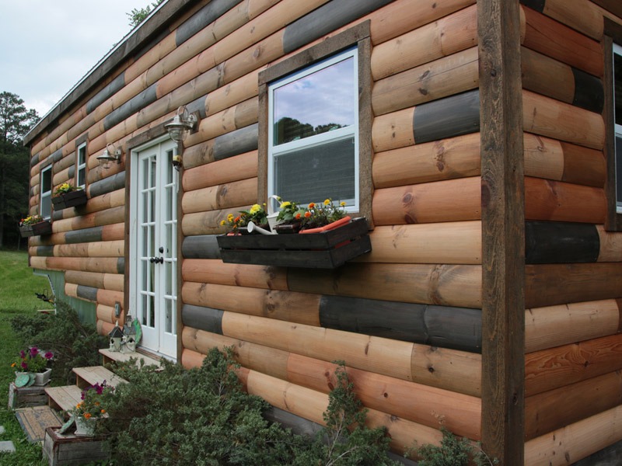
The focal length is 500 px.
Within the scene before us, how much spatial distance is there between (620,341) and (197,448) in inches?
98.6

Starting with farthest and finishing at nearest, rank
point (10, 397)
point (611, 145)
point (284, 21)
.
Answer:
point (10, 397) > point (284, 21) > point (611, 145)

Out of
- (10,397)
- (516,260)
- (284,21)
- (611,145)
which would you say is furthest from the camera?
(10,397)

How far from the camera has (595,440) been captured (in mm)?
2649

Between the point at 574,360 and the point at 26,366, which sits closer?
the point at 574,360

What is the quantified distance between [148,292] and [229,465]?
10.8 feet

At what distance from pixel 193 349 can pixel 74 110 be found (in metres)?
6.06

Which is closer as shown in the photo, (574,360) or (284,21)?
(574,360)

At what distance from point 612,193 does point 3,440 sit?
484 cm

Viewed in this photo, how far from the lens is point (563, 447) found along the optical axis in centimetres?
246

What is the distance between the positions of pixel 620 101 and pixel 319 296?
7.31 ft

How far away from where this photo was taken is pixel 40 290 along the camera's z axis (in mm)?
17319

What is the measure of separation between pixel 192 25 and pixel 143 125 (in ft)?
4.82

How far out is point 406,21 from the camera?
2706 mm

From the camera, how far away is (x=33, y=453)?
150 inches

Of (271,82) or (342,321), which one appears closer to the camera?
(342,321)

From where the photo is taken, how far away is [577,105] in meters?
2.71

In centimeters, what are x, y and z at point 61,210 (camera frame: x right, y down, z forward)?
(-436, -40, 874)

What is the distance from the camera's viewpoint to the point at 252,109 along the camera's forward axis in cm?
399

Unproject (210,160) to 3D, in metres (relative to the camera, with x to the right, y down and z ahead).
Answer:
(-0.92, -0.66, 4.57)

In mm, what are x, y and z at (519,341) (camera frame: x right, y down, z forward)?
(916, 476, 2214)

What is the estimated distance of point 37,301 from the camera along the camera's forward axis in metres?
14.6

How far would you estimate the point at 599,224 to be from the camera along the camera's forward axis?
2.82m
